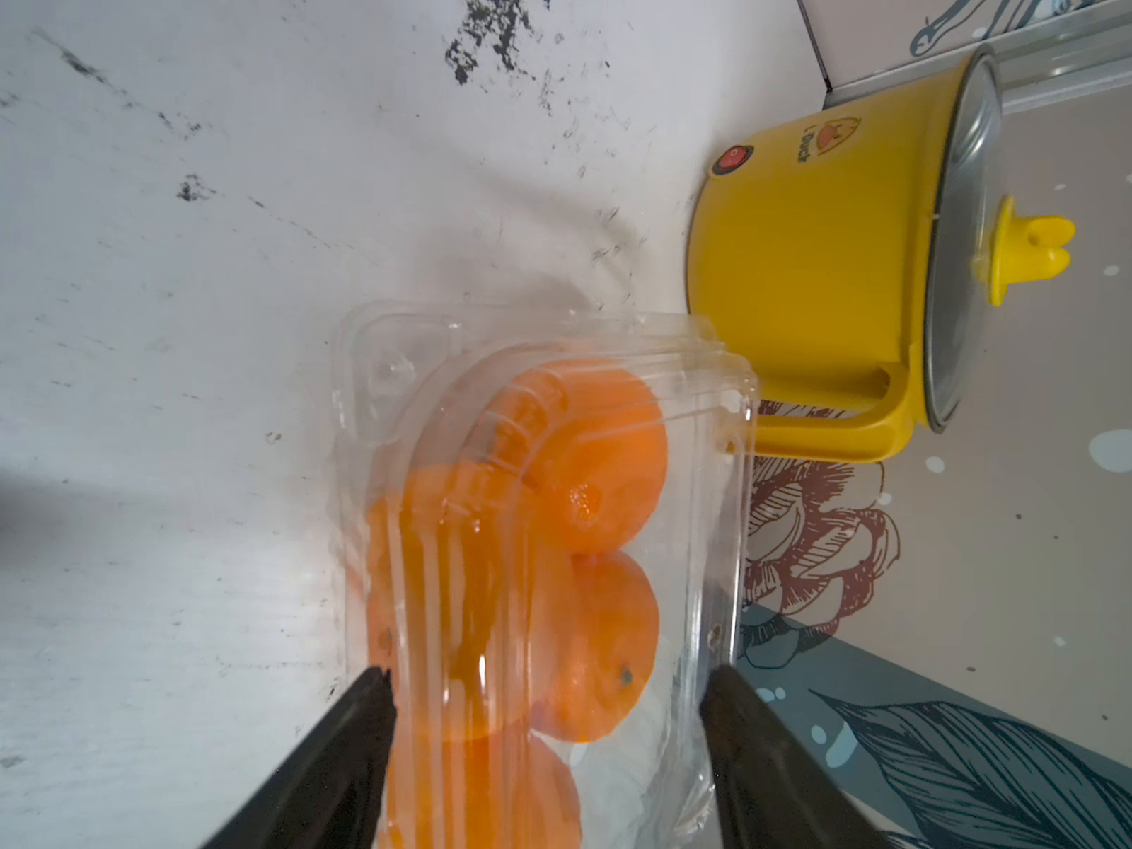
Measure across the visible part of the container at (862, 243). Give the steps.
True span ~ 16.2 cm
Edges: (810, 116), (951, 415)
Apparent span = sqrt((951 - 810)**2 + (415 - 116)**2) = 331 px
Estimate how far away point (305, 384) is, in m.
0.151
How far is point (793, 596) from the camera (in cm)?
37.0
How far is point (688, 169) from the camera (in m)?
0.278
